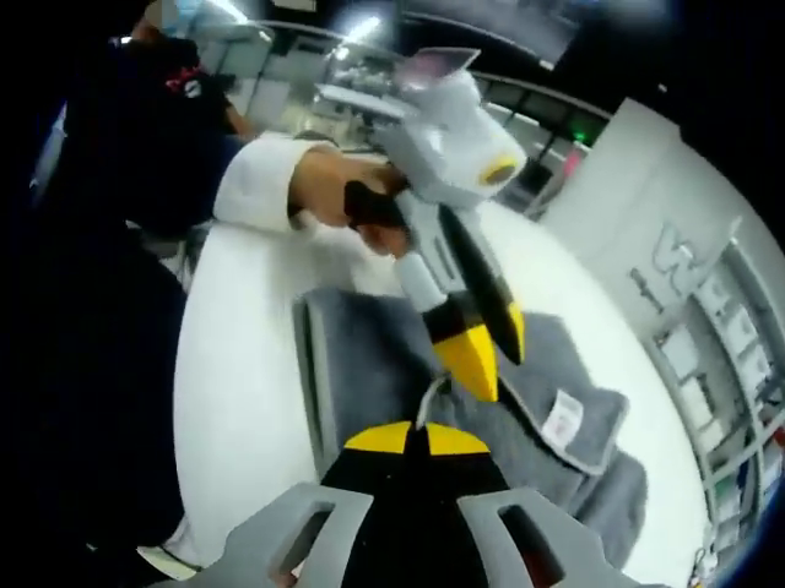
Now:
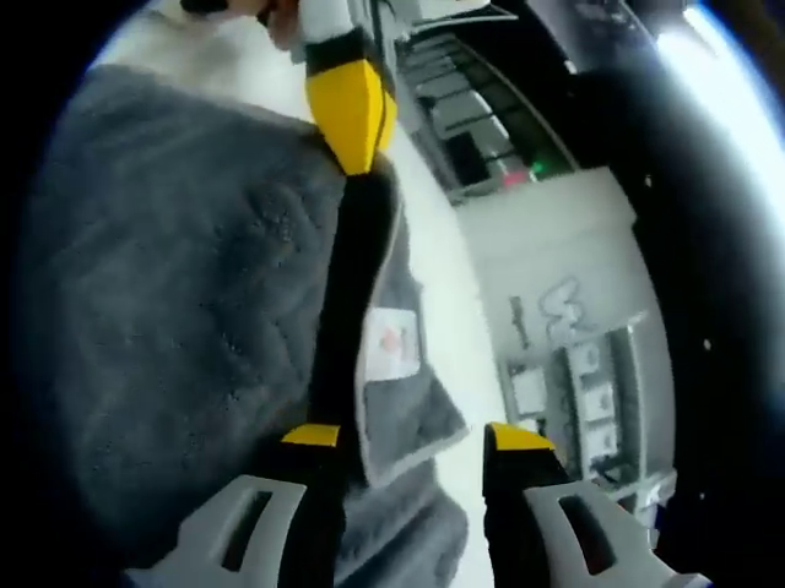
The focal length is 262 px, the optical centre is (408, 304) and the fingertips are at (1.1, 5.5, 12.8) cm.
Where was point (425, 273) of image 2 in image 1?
[554, 303]
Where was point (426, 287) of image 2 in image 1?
[558, 314]
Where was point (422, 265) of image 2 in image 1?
[544, 293]
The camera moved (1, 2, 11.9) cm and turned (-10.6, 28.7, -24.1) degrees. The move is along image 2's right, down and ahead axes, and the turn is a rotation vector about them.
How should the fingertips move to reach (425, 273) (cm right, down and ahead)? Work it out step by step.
In image 1: (554, 303)
Lens distortion: too large to triangulate
Depth by eye ~ 36.1 cm
Right of the camera = (x - centre x) * depth / focal length = (425 - 408) * 36.1 / 262 = 2.3 cm
Down from the camera = (y - centre y) * depth / focal length = (273 - 304) * 36.1 / 262 = -4.3 cm
Offset = (right, down, depth) - fingertips = (2.3, -4.3, 36.1) - (1.1, 5.5, 12.8) = (1.2, -9.8, 23.3) cm
Is that point where the fingertips would close? no
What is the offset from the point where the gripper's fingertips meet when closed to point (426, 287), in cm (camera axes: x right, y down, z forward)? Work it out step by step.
In image 1: (558, 314)
Lens distortion: too large to triangulate
Depth by eye ~ 34.7 cm
Right of the camera ~ 2.3 cm
Down from the camera ~ -2.4 cm
Offset = (right, down, depth) - fingertips = (2.3, -2.4, 34.7) - (1.1, 5.5, 12.8) = (1.2, -7.9, 21.9) cm
Is that point where the fingertips would close? no
